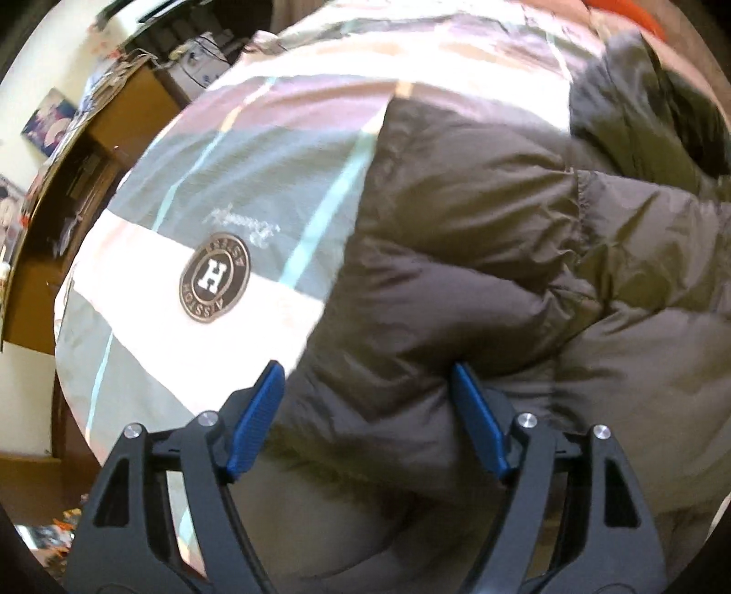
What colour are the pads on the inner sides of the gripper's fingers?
Blue.
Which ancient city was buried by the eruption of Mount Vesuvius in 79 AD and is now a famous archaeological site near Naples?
The city was Pompeii.
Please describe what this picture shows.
A gripper with two dark fingers is positioned over a dark puffer jacket lying on a striped, multicoloured cover, with wooden furniture visible to the left.
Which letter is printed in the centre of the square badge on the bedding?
The badge is round rather than square, and the letter at its centre is H.
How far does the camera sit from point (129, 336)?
Measured from the camera, point (129, 336) is 21.5 cm away.
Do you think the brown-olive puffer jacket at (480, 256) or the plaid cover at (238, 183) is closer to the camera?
Checking the brown-olive puffer jacket at (480, 256) against the plaid cover at (238, 183), the one with less depth is the brown-olive puffer jacket.
